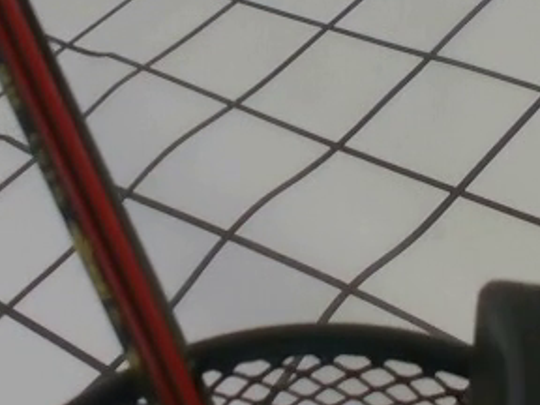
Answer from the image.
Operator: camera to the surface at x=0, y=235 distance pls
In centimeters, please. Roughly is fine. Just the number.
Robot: 32
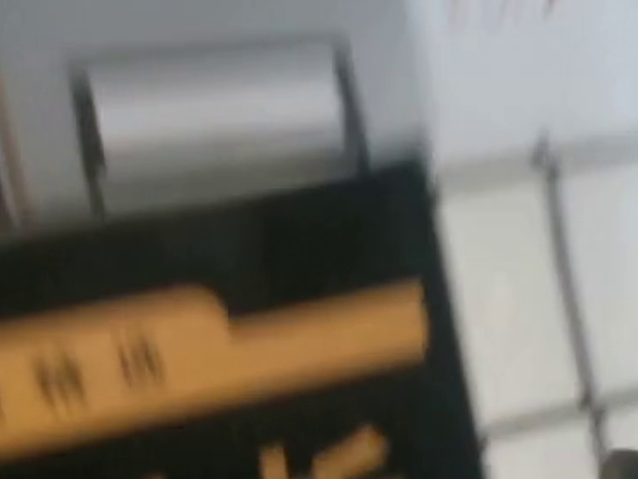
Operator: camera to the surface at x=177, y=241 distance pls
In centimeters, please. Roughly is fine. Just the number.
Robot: 13
